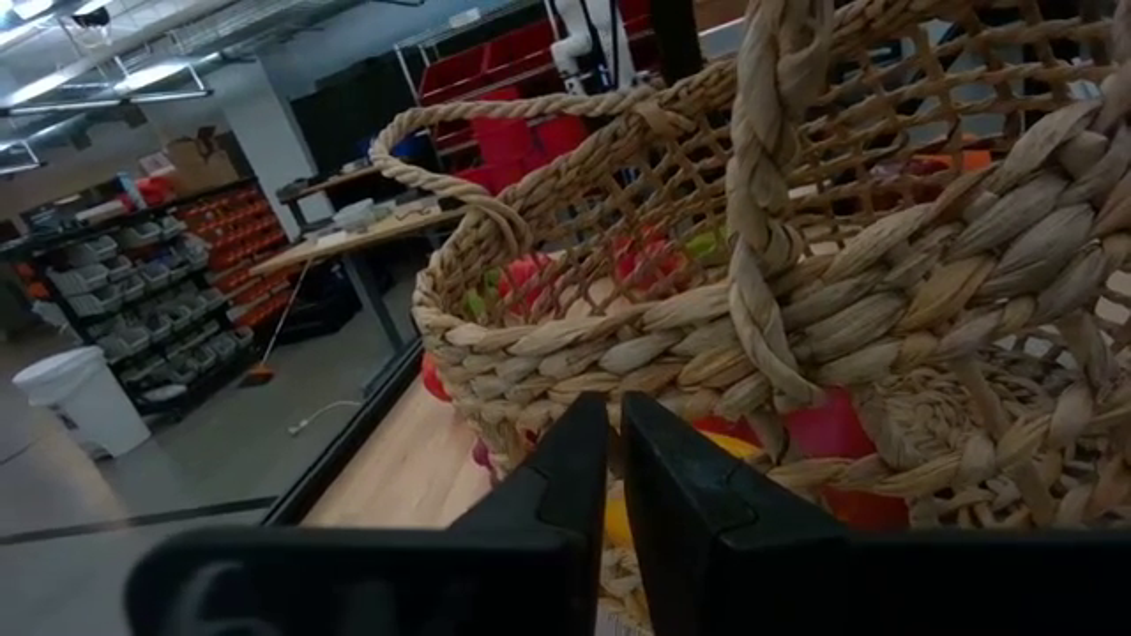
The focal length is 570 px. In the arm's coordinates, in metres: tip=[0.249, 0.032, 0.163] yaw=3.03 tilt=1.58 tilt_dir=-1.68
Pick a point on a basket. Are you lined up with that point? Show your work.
Basket: pixel (707, 336)
Going straight down, the gripper lands at: (623, 422)
Gap right in the picture ≈ 0.020 m
Gap up in the picture ≈ 0.008 m
Picture right, in the arm's axes = (cos(yaw), sin(yaw)) = (cos(3.03), sin(3.03)) = (-0.994, 0.111)
Picture up, in the arm's axes = (-sin(yaw), cos(yaw)) = (-0.111, -0.994)
Move = gap right * picture right + gap up * picture up = 0.020 * (-0.994, 0.111) + 0.008 * (-0.111, -0.994) = (-0.021, -0.006) m
Target = tip + move = (0.249, 0.032) + (-0.021, -0.006) = (0.228, 0.026) m
Distance to move = sqrt((-0.021)^2 + (-0.006)^2) = 0.022 m
Lined up (within 0.02 m)? 0.022 >= 0.02, so no
